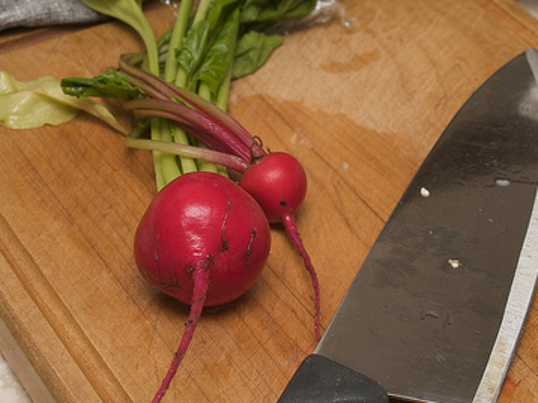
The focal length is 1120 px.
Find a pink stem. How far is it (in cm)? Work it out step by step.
Position in the image: (307, 265)
Edges: (289, 212), (319, 339)
Size in pixels = √((319 - 289)² + (339 - 212)²) = 130 px
Actual size ≈ 6.0 cm
Depth = focal length · actual size / size in pixels = 1120 · 6.0 / 130 = 51.7 cm
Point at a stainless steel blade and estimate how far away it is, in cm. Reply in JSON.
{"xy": [460, 251], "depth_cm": 49.9}
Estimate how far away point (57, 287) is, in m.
0.499
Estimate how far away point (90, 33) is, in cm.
61.2
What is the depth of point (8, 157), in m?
0.546
